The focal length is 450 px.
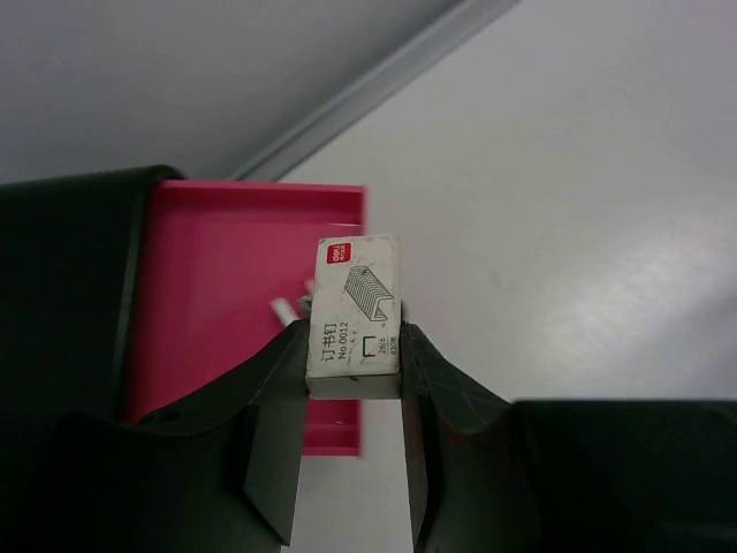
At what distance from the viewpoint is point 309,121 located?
49.6cm

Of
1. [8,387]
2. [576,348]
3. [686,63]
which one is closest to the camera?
[8,387]

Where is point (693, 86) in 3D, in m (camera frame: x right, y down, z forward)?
(0.286, -0.169, 0.399)

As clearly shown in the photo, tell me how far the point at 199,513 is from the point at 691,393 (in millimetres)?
390

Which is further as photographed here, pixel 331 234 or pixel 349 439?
pixel 331 234

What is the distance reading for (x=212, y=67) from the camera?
0.406 m

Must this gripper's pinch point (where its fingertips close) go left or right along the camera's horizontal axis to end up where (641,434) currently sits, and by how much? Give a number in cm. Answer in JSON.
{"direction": "right", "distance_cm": 2.6}

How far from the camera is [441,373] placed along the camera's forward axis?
0.318 ft

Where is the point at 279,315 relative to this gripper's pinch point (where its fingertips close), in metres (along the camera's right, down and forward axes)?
(-0.053, 0.006, 0.140)

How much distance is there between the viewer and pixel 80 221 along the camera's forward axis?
0.928 feet

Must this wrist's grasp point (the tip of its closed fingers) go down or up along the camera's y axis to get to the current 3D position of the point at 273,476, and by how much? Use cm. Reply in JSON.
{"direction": "down", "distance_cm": 2.4}

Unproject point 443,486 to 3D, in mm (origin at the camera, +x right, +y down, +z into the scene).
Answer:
(10, 28, 61)

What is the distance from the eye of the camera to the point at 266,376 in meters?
0.097

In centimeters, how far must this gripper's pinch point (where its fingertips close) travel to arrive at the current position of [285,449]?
4.9

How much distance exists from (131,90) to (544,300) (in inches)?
15.47

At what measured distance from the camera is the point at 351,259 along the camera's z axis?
153 mm

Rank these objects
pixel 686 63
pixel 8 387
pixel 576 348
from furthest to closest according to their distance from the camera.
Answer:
pixel 686 63, pixel 576 348, pixel 8 387

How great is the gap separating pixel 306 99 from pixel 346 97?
4.3 centimetres

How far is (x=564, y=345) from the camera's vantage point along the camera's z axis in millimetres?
369

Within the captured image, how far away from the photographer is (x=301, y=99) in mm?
490

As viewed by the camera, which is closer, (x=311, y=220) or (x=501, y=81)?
(x=311, y=220)

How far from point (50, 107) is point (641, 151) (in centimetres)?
49.6

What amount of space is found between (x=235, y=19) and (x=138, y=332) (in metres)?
0.278

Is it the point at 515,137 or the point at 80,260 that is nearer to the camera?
the point at 80,260

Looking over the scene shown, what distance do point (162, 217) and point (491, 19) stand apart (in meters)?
0.382

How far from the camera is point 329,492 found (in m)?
0.380

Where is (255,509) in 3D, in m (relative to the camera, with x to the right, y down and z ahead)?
(-0.021, 0.042, 0.081)
